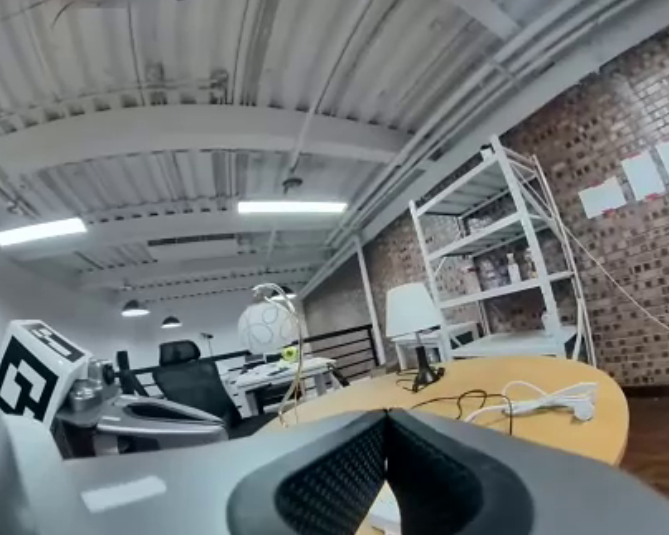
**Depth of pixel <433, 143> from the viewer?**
2.03 m

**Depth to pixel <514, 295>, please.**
1.65 m

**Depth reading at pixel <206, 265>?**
4.43 m

